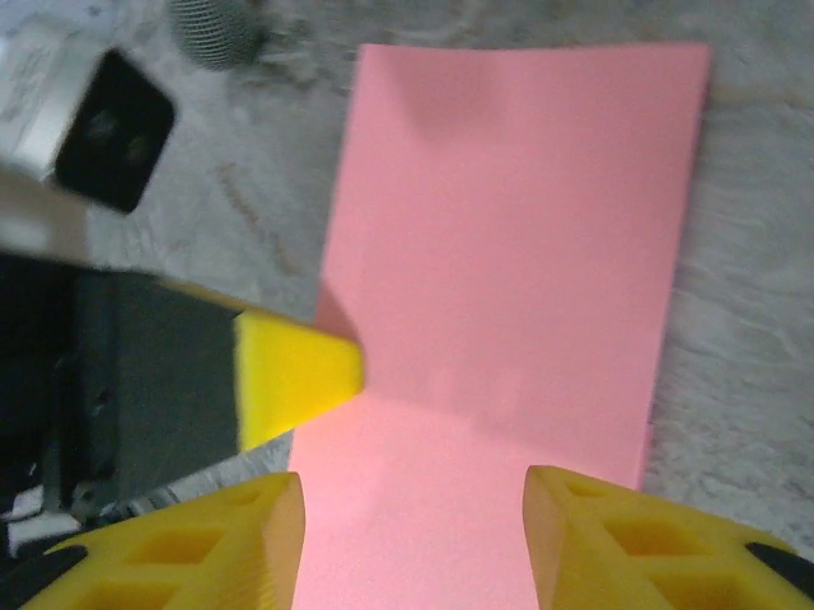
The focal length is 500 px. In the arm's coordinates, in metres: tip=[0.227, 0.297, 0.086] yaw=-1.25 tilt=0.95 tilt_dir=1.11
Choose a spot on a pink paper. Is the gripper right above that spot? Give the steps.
Pink paper: pixel (513, 184)
Where the gripper would land: (575, 456)
Offset right in the picture ≈ -0.008 m
Offset up in the picture ≈ 0.080 m
Picture right, in the arm's axes = (cos(yaw), sin(yaw)) = (cos(-1.25), sin(-1.25)) = (0.315, -0.949)
Picture up, in the arm's axes = (-sin(yaw), cos(yaw)) = (0.949, 0.315)
Move = offset right * picture right + offset up * picture up = -0.008 * (0.315, -0.949) + 0.080 * (0.949, 0.315) = (0.073, 0.033) m
New position = tip + move = (0.227, 0.297) + (0.073, 0.033) = (0.300, 0.330) m
Length of the move = sqrt(0.073^2 + 0.033^2) = 0.080 m
Lined up (within 0.02 m)? 0.080 >= 0.02, so no
